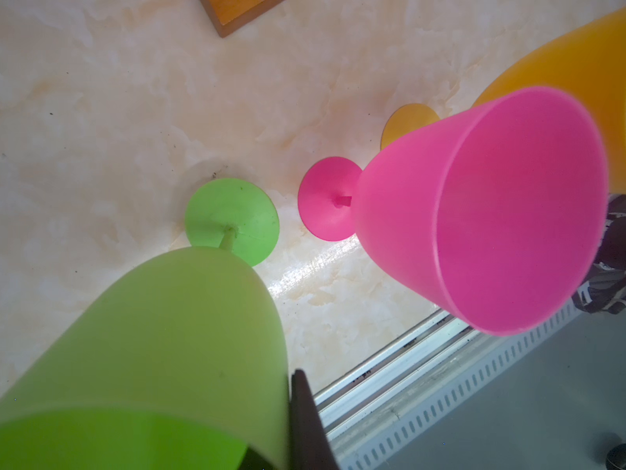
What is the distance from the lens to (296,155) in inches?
9.33

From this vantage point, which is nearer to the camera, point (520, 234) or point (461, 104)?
point (520, 234)

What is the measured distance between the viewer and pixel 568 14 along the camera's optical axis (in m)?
0.316

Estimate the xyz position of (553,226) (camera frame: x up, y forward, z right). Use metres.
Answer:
(0.004, 0.127, 0.105)

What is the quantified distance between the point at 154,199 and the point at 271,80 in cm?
13.4

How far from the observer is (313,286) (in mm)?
264

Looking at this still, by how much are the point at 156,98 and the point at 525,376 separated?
53.6 cm

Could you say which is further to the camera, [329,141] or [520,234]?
[329,141]

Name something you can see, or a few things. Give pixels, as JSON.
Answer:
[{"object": "green wine glass", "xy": [164, 345]}]

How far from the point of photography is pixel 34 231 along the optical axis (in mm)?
177

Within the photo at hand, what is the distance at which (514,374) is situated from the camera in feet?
1.260

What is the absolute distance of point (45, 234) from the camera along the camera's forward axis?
18.0 cm

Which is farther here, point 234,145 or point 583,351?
point 583,351

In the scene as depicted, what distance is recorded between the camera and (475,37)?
11.07 inches

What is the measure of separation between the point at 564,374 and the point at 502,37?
43.1 cm

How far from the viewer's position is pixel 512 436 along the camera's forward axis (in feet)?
1.322

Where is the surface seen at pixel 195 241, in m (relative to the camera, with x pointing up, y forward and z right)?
(-0.005, 0.211, -0.099)

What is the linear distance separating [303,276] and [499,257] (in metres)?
0.158
